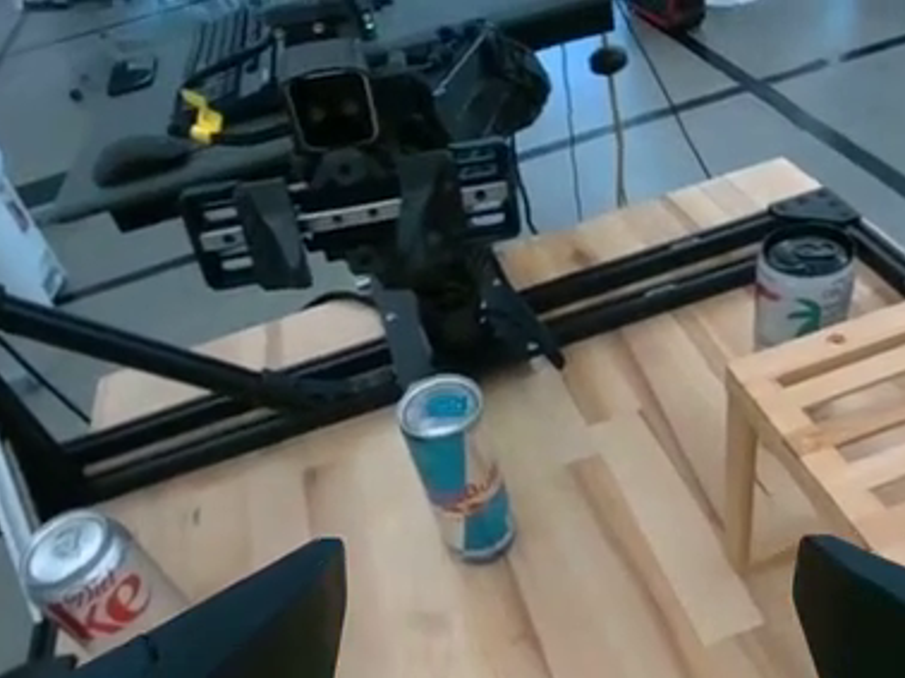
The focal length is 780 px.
From the camera's view, to reach the silver can at (99,585), which way must the blue canned beverage at (441,406) travel horizontally? Return JSON. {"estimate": "left"}
If the blue canned beverage at (441,406) were slid to the silver can at (99,585), which way would it move in the image, down or up? Return JSON. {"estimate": "down"}
In this gripper camera view, is the blue canned beverage at (441,406) too wide to fit between fingers that open to 3.7 centimetres? Return JSON. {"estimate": true}
